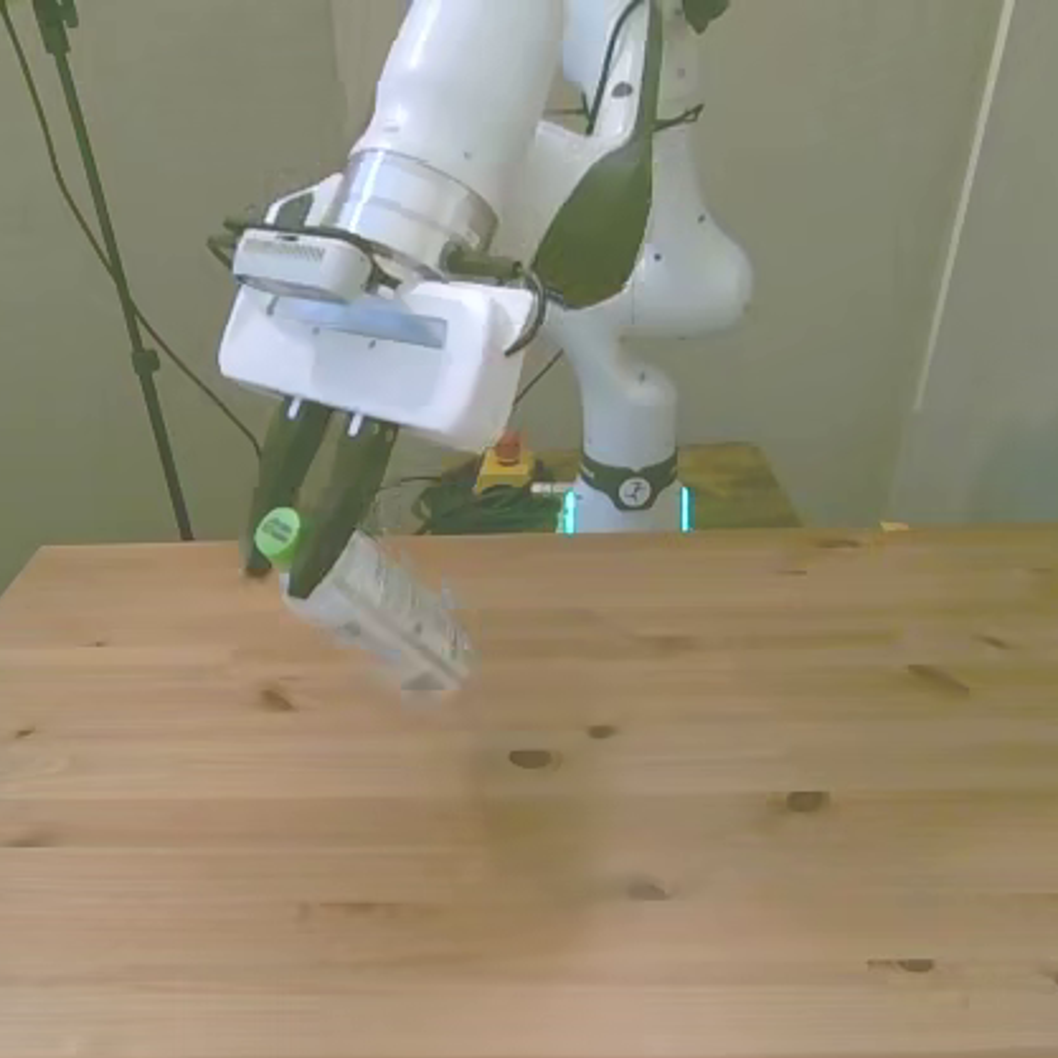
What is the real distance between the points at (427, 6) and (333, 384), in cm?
19.5
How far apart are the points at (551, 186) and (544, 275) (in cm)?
5.1
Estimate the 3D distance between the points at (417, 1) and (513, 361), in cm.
19.9
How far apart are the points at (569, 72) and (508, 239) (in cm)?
20.9
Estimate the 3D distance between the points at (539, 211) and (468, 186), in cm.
8.9
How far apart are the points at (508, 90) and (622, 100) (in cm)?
16.5
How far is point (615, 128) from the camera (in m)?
0.628
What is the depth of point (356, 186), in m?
0.505
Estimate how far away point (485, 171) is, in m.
0.514
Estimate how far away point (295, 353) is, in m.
0.545
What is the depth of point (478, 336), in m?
0.474
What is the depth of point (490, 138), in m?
0.510
